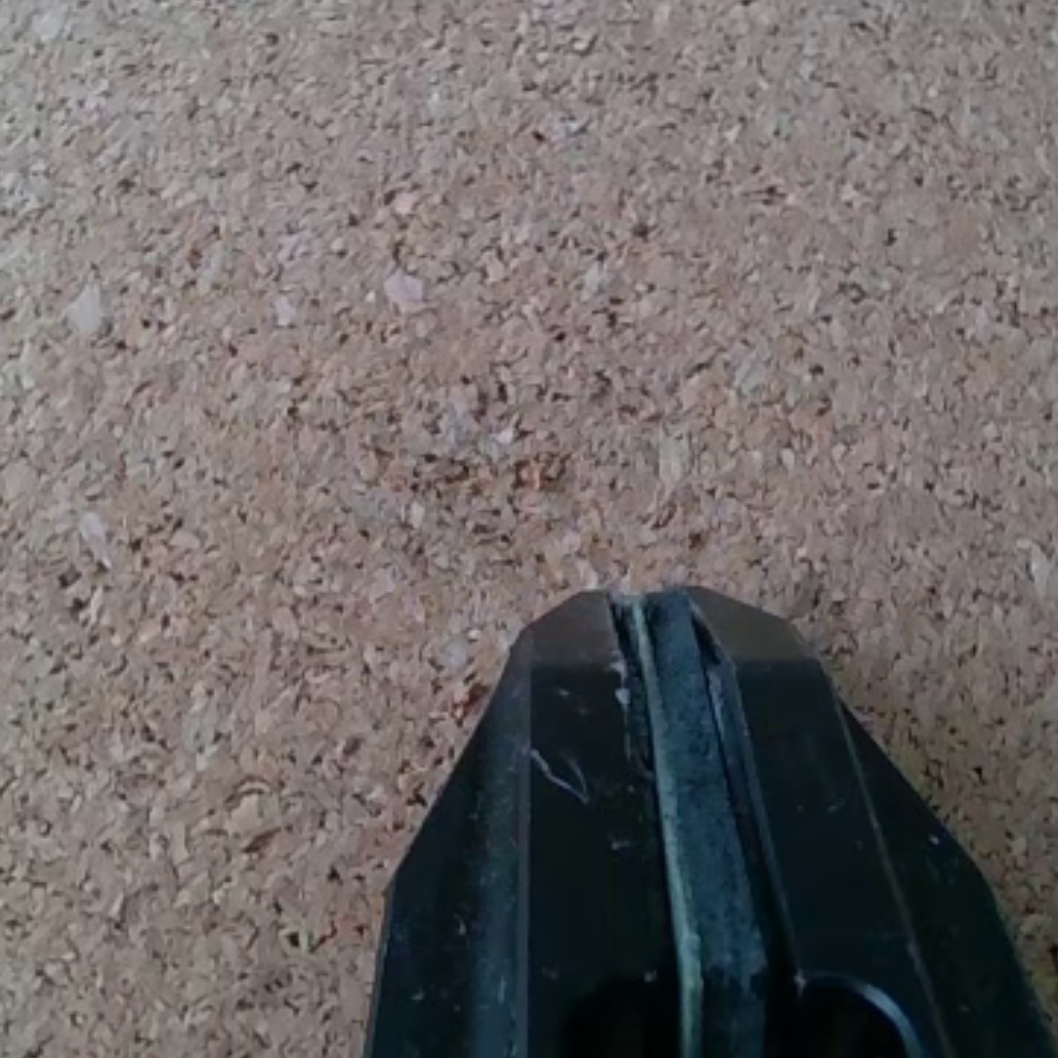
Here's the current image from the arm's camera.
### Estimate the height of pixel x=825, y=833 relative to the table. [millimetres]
Its height is 37 millimetres.

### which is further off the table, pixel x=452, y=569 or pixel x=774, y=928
Pixel x=774, y=928 is higher.

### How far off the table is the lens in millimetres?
It's 104 millimetres up.

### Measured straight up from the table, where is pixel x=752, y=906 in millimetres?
Its height is 38 millimetres.

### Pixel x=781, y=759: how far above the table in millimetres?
It's 33 millimetres up.

